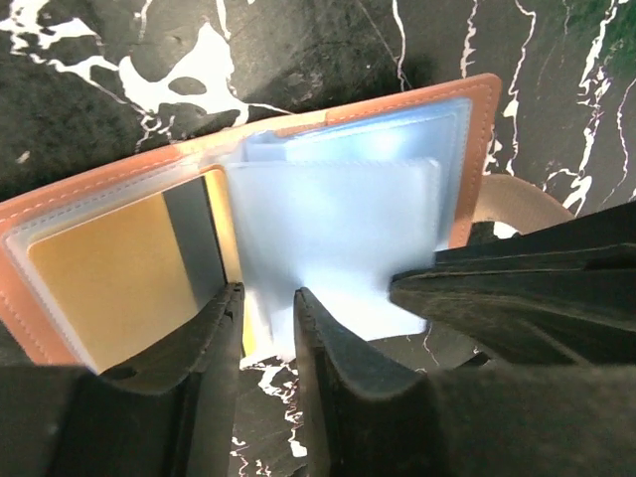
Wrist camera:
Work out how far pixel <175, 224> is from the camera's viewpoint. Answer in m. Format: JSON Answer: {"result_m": 0.117}
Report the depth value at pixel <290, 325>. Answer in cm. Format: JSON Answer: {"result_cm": 15.6}
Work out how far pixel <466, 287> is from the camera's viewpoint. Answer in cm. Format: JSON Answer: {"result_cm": 11.9}
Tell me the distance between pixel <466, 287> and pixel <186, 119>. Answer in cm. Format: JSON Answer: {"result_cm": 8.7}
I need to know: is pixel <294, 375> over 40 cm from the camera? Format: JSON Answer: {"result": false}
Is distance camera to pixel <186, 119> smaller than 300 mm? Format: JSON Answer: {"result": true}
